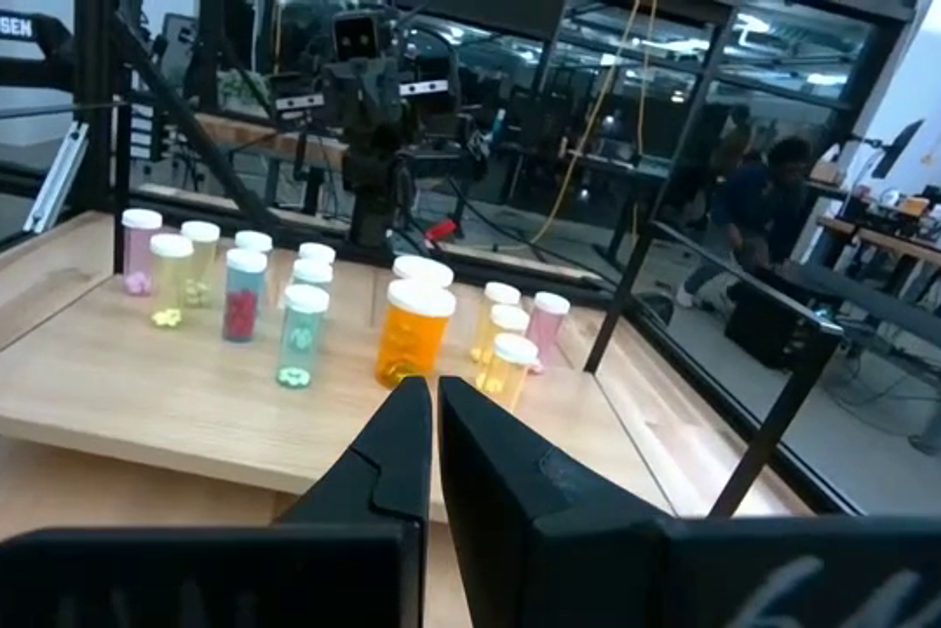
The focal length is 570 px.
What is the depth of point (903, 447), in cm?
232.9
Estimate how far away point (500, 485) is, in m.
0.067
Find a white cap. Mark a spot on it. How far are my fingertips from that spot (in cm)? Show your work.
Where the fingertips would meet: pixel (442, 407), depth ≈ 10.9 cm
White cap: pixel (424, 299), depth ≈ 37.0 cm
Forward = object depth - fingertip depth = 37.0 - 10.9 = 26.1 cm
Right of the fingertips ≈ 1.4 cm
Down from the fingertips ≈ -2.6 cm
Total distance = √(forward² + right² + down²) = √(26.1² + 1.4² + (-2.6)²) = 26.3 cm
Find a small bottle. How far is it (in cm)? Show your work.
Pixel: (173, 250)
Opposite edges: (171, 234), (171, 327)
Size in pixels = 327 - 234 = 93 px
Physical size ≈ 6.4 cm
Distance = focal length × physical size / size in pixels = 570 × 6.4 / 93 = 39.2 cm
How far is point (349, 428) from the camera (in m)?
0.321
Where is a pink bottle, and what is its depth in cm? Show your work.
Pixel: (142, 220)
Opposite edges: (141, 210), (141, 295)
Size in pixels = 295 - 210 = 85 px
Physical size ≈ 6.5 cm
Distance = focal length × physical size / size in pixels = 570 × 6.5 / 85 = 43.6 cm
